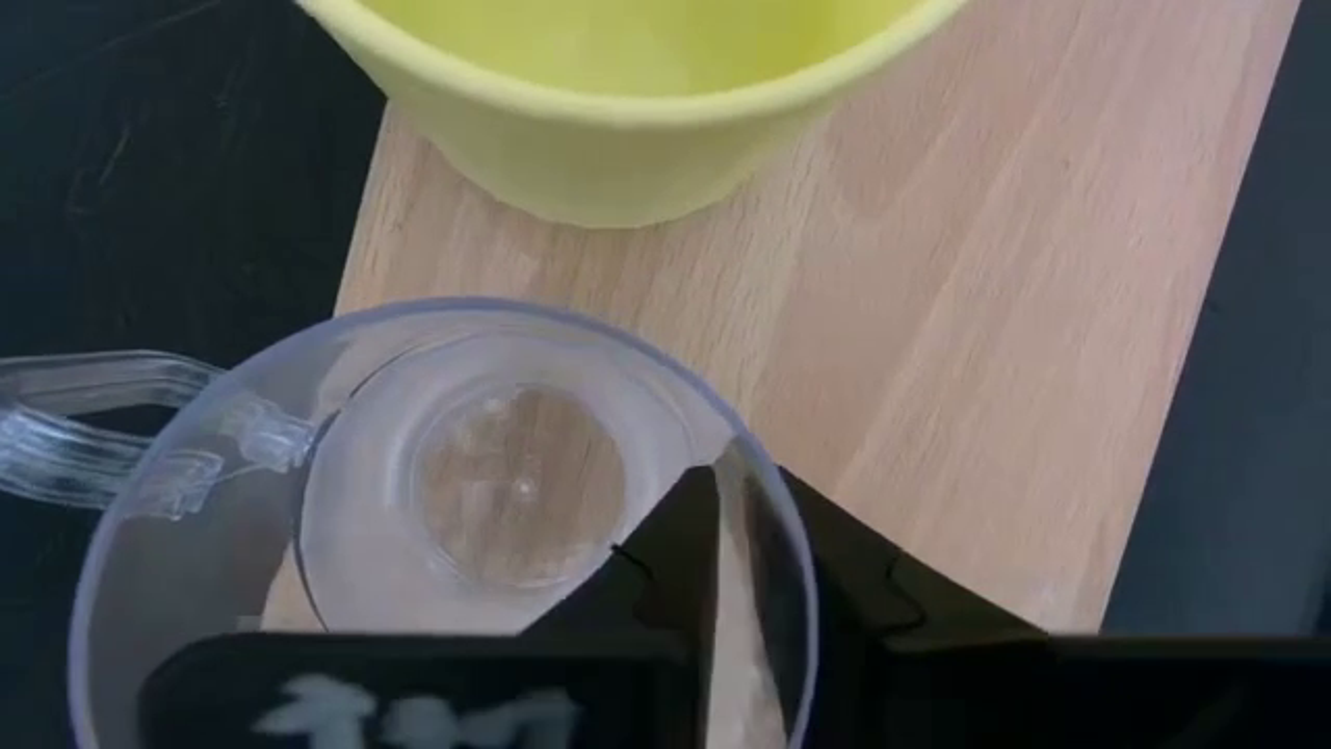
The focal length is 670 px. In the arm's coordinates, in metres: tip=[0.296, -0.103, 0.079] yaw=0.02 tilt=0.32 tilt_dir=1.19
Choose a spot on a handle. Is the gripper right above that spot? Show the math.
Handle: pixel (67, 458)
Spot straight below the gripper: (689, 451)
Error right in the picture ≈ -0.147 m
Error up in the picture ≈ -0.004 m
Picture right, in the arm's axes = (cos(yaw), sin(yaw)) = (cos(0.02), sin(0.02)) = (1.000, 0.020)
Picture up, in the arm's axes = (-sin(yaw), cos(yaw)) = (-0.020, 1.000)
Move = error right × picture right + error up × picture up = -0.147 × (1.000, 0.020) + (-0.004) × (-0.020, 1.000) = (-0.147, -0.007) m
New position = tip + move = (0.296, -0.103) + (-0.147, -0.007) = (0.149, -0.110) m
Distance to move = √((-0.147)² + (-0.007)²) = 0.147 m
Lined up (within 0.02 m)? 0.147 ≥ 0.02, so no
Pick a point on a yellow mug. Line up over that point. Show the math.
Yellow mug: pixel (575, 63)
Spot straight below the gripper: (689, 451)
Error right in the picture ≈ -0.025 m
Error up in the picture ≈ 0.083 m
Picture right, in the arm's axes = (cos(yaw), sin(yaw)) = (cos(0.02), sin(0.02)) = (1.000, 0.020)
Picture up, in the arm's axes = (-sin(yaw), cos(yaw)) = (-0.020, 1.000)
Move = error right × picture right + error up × picture up = -0.025 × (1.000, 0.020) + 0.083 × (-0.020, 1.000) = (-0.027, 0.083) m
New position = tip + move = (0.296, -0.103) + (-0.027, 0.083) = (0.269, -0.020) m
Distance to move = √((-0.027)² + 0.083²) = 0.087 m
Lined up before moving (within 0.02 m)? 0.087 ≥ 0.02, so no
